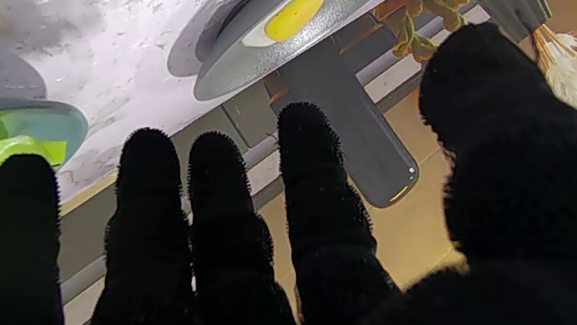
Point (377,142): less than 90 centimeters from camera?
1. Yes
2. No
1
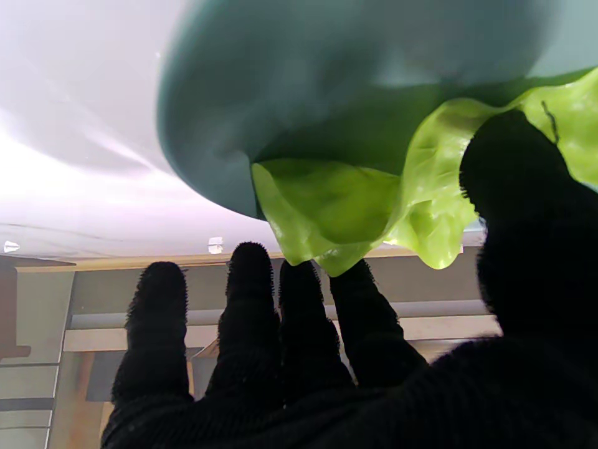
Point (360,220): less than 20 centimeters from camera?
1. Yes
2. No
1
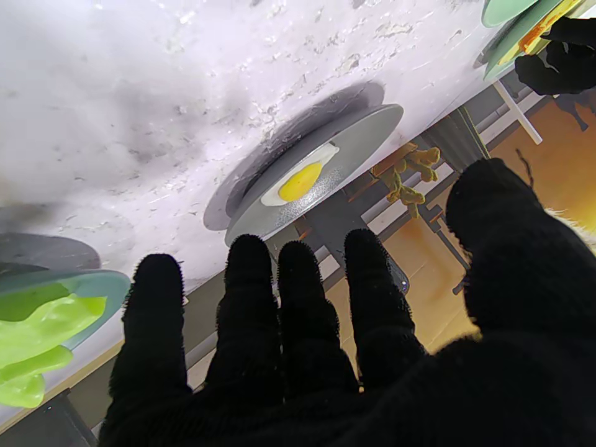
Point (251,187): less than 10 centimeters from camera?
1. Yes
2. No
2
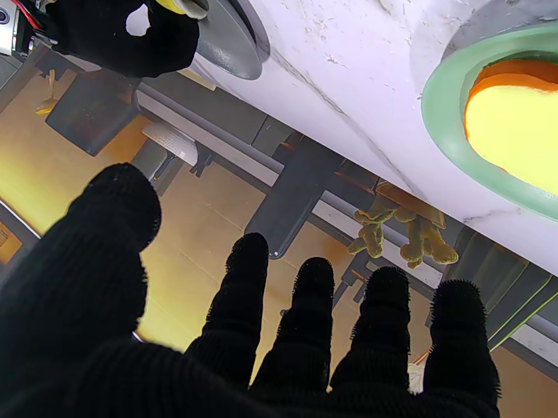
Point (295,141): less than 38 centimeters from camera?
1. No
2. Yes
1
